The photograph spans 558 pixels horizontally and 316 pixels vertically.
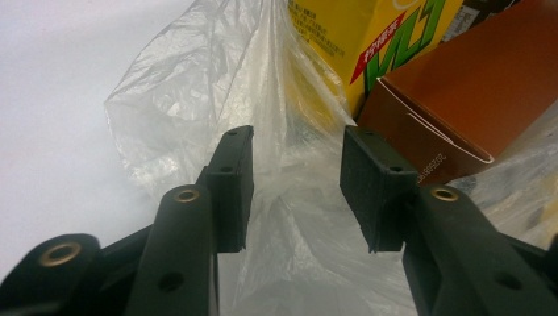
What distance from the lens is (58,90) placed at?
173 millimetres

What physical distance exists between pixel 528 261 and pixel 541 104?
84 mm

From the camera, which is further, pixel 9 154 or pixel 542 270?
pixel 9 154

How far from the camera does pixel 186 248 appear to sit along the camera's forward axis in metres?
0.057

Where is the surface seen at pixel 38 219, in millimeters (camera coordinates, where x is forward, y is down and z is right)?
(128, 28, -108)

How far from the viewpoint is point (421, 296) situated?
0.218ft

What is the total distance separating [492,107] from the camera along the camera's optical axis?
0.111m

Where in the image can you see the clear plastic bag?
[198,112]

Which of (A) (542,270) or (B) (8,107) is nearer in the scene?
(A) (542,270)

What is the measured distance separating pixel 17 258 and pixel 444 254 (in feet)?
0.504

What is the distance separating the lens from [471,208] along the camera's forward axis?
0.067m

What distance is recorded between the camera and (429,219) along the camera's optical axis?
6.5 cm

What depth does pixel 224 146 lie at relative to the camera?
0.091 m

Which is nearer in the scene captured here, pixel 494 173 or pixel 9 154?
pixel 494 173

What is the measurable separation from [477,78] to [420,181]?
0.168 feet

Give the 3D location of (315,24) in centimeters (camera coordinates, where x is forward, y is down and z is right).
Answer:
(11.1, -5.2, 1.4)

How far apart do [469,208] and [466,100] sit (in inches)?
2.50

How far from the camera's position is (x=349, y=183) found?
0.319 ft
